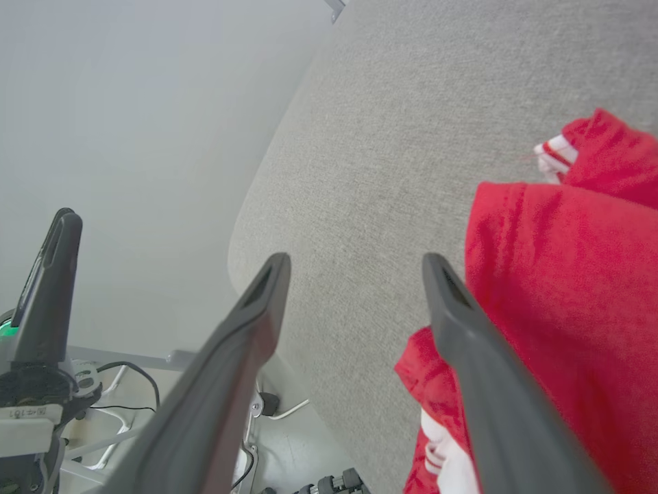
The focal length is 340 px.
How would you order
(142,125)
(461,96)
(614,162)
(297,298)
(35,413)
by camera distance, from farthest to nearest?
(142,125) → (297,298) → (461,96) → (35,413) → (614,162)

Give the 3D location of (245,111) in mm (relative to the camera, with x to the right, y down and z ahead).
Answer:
(-200, -328, 818)

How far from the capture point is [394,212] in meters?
0.23

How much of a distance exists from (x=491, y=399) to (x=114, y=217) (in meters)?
0.88

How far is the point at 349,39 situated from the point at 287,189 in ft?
0.66

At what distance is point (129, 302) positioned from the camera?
85.1 centimetres

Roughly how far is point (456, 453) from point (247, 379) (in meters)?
0.11

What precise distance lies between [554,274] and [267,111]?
849 mm

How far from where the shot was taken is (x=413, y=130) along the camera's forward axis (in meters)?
0.24

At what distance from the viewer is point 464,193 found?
0.616ft

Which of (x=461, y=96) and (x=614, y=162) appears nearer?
(x=614, y=162)

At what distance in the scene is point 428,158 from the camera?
0.22 metres

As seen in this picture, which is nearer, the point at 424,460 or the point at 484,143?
the point at 424,460

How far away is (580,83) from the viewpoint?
0.510 ft

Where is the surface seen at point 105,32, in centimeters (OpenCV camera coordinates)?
(-42.8, -41.1, 64.6)

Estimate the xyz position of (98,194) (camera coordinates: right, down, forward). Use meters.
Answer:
(-0.496, -0.113, 0.743)

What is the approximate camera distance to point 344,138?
0.32 metres

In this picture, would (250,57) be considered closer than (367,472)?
No

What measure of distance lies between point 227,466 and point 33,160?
2.734ft

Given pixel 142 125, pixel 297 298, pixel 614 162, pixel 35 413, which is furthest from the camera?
pixel 142 125

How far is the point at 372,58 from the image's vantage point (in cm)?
33.2

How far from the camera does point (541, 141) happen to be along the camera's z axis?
16.2cm

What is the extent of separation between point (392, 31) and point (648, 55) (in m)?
0.24
